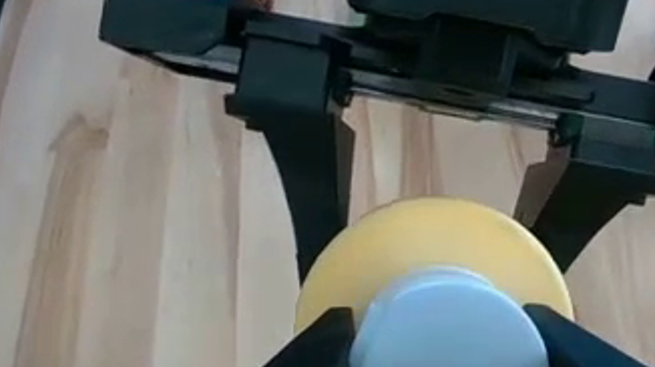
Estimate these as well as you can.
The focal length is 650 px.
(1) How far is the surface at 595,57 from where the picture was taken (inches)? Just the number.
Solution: 18.6
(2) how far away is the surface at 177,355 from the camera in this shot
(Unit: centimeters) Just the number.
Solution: 36.9
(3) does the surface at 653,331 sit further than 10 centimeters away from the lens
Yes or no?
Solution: Yes.
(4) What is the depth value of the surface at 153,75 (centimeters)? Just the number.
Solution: 48.7
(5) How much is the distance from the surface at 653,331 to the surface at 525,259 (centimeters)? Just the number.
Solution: 30.3
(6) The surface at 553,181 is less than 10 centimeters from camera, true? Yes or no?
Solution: No.
